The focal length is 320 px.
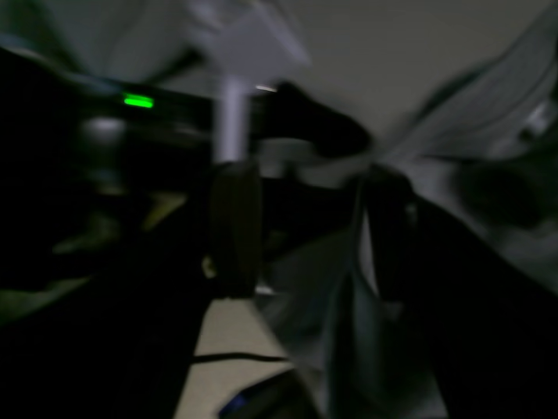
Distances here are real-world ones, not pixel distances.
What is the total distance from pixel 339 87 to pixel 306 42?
2.15 inches

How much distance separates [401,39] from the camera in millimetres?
226

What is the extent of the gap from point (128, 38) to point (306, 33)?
0.195 m

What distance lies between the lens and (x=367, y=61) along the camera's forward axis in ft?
0.772

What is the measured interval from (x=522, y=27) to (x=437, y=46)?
5.2 cm

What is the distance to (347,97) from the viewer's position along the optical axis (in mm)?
238

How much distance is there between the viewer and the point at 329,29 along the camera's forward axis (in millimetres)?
255

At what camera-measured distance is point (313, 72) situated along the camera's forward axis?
0.836ft

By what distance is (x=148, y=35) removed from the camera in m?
0.336

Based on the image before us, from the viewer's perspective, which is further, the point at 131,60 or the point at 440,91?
the point at 131,60

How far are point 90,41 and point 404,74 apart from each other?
321 millimetres

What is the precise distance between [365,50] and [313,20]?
0.058 meters

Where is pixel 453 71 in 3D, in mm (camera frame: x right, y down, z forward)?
(119, -94, 204)

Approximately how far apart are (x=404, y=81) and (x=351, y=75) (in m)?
0.041

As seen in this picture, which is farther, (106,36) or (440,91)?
(106,36)

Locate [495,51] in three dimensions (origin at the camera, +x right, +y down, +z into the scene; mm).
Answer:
(142, -104, 194)

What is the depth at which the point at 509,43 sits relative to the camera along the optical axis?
189 mm

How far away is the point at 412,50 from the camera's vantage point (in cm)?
22.0

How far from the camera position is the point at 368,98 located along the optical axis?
23.0 cm

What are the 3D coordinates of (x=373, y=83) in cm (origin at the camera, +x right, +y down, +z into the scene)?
(7.0, -9.3, 23.0)
